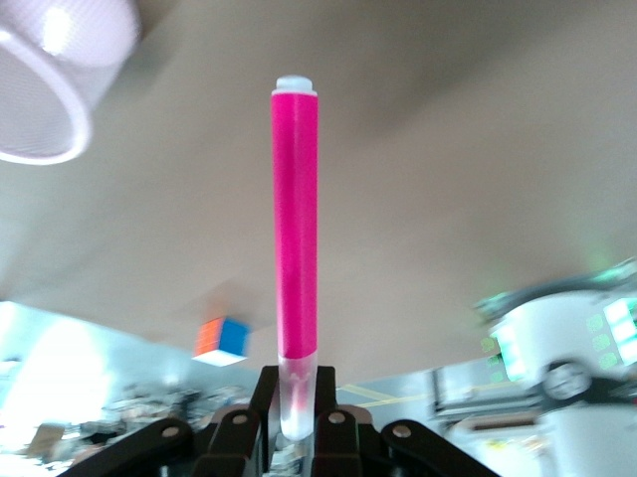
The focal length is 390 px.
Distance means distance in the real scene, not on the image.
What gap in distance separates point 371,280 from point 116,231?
32.1cm

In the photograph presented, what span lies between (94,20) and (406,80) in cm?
20.5

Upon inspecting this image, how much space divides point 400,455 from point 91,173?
0.377 m

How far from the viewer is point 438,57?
0.838 feet

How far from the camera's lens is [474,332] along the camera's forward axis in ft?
2.189

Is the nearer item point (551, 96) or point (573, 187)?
point (551, 96)

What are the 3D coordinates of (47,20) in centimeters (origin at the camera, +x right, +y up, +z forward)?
(-17.2, 13.9, 24.0)

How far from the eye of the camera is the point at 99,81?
0.257m

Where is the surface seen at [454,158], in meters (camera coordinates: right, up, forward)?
(0.114, 0.073, 0.330)

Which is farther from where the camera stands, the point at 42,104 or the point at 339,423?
the point at 42,104

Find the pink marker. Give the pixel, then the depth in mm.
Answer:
[296,220], 115 mm

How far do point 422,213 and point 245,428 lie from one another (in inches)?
12.65

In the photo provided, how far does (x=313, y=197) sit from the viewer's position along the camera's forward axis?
11.6 cm

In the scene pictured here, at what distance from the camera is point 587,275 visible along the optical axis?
0.489m

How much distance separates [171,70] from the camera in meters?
0.271

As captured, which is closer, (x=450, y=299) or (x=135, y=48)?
(x=135, y=48)

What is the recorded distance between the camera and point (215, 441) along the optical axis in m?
0.104

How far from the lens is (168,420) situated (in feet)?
0.367
